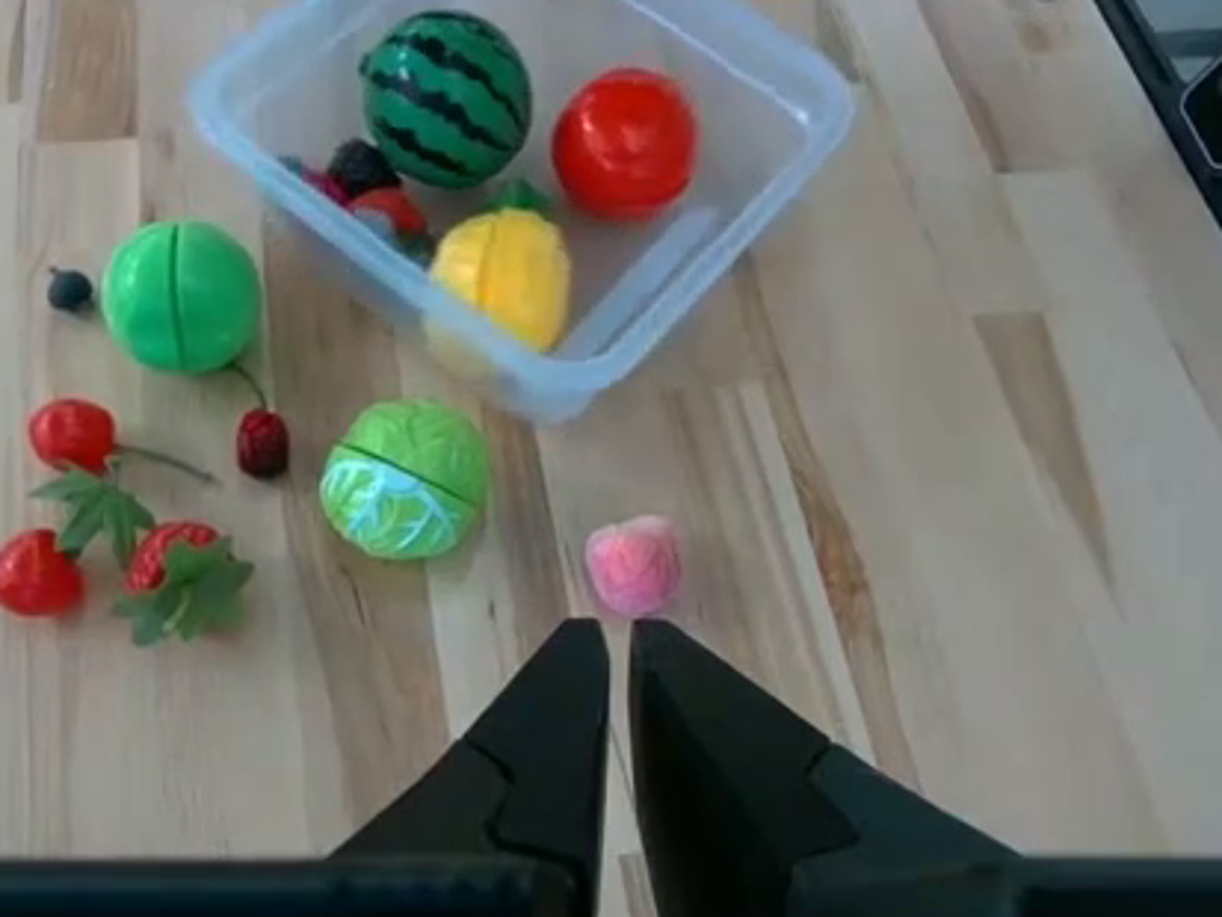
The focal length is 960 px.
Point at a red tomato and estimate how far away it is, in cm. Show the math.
Location: (628, 125)
Endpoints: (625, 69), (625, 217)
Apparent span = 217 - 69 = 148 px
Actual span: about 5.2 cm
Depth = focal length * actual span / apparent span = 960 * 5.2 / 148 = 33.7 cm
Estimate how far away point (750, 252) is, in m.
0.381
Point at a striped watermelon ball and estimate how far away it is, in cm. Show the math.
Location: (442, 75)
Endpoints: (365, 100), (531, 100)
Apparent span = 531 - 365 = 166 px
Actual span: about 5.8 cm
Depth = focal length * actual span / apparent span = 960 * 5.8 / 166 = 33.5 cm
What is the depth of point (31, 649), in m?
0.288
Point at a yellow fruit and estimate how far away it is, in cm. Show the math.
Location: (501, 261)
Endpoints: (459, 227), (567, 305)
Apparent span = sqrt((567 - 459)^2 + (305 - 227)^2) = 133 px
Actual span: about 4.2 cm
Depth = focal length * actual span / apparent span = 960 * 4.2 / 133 = 30.3 cm
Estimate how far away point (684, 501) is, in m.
0.334
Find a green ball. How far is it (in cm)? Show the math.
Location: (179, 276)
Endpoints: (105, 297), (258, 297)
Apparent span = 258 - 105 = 153 px
Actual span: about 4.7 cm
Depth = focal length * actual span / apparent span = 960 * 4.7 / 153 = 29.5 cm
